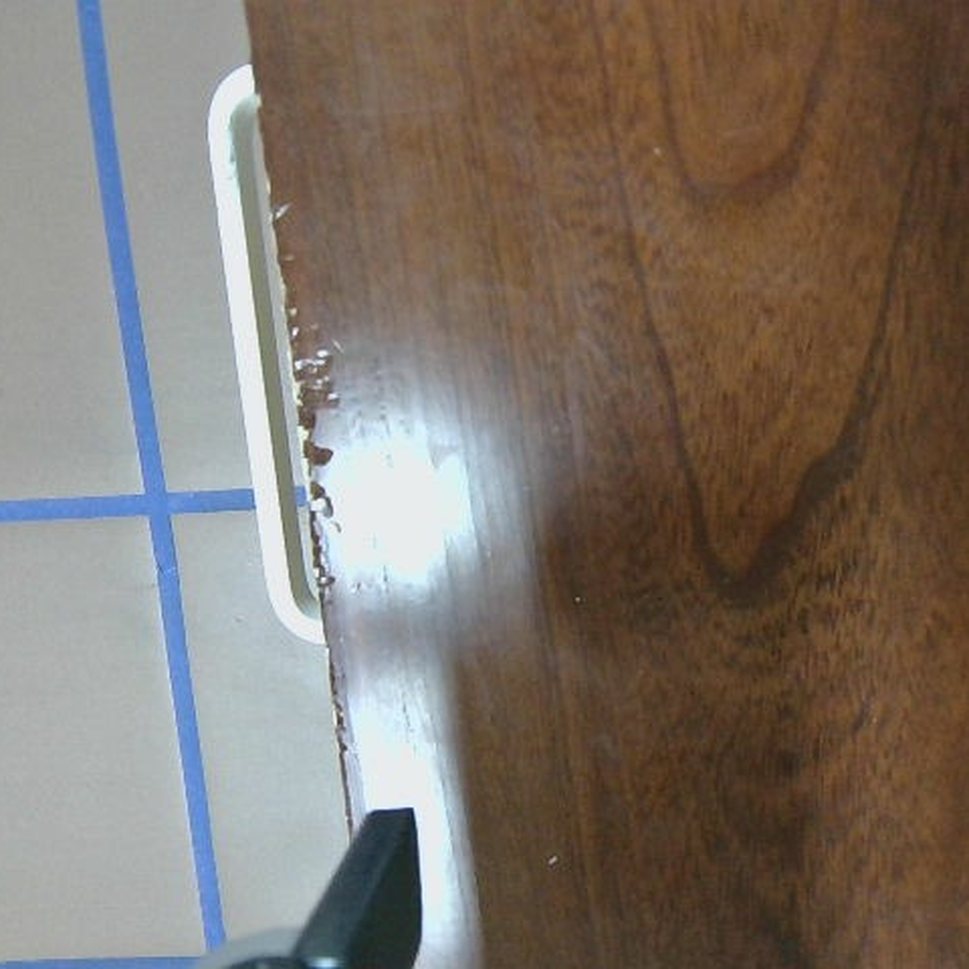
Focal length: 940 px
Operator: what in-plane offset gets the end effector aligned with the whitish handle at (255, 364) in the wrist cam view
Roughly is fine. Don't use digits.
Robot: five inches left; three inches up
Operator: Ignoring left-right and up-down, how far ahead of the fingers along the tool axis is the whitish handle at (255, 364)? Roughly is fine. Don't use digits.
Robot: six inches
